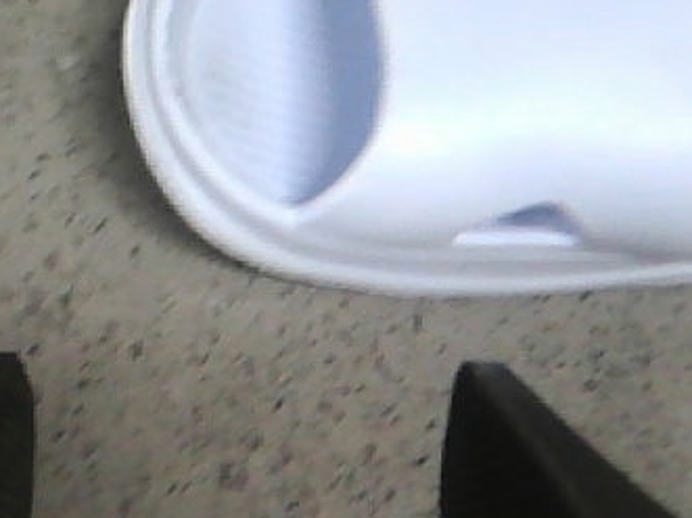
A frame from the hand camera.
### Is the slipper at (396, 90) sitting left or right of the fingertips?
Right.

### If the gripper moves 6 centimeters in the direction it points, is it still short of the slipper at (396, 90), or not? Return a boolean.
True

